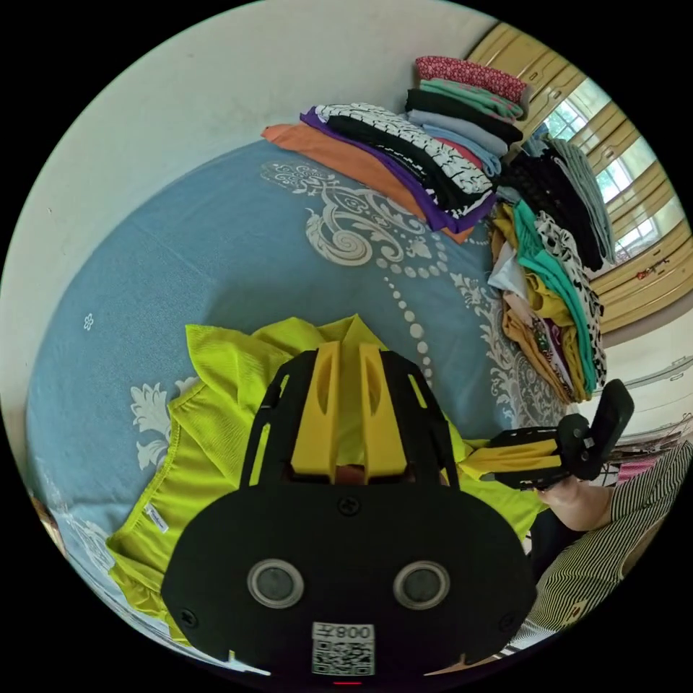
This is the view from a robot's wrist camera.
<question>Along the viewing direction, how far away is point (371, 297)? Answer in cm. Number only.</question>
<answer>27.3</answer>
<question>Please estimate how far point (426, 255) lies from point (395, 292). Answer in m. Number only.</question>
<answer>0.120</answer>
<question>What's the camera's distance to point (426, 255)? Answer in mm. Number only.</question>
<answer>326</answer>
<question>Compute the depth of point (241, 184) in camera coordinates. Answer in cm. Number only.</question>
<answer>25.9</answer>
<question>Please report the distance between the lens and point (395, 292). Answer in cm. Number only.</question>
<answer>28.6</answer>
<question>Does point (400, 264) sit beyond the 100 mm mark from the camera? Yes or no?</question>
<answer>yes</answer>
